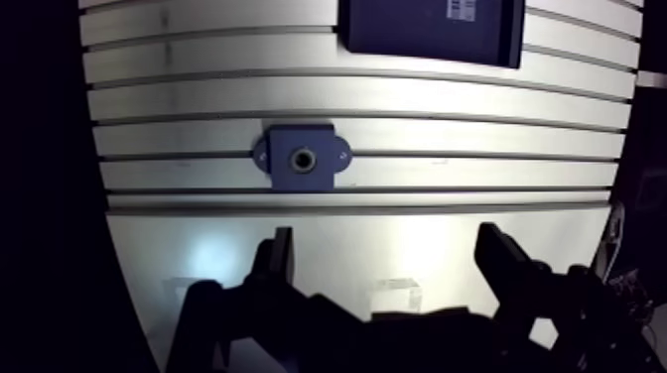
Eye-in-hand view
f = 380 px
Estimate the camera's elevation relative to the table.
44.4cm.

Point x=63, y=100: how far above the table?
3.6cm.

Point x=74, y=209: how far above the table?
5.8cm.

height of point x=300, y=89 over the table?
0.0cm.

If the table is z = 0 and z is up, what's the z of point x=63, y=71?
2.9cm.

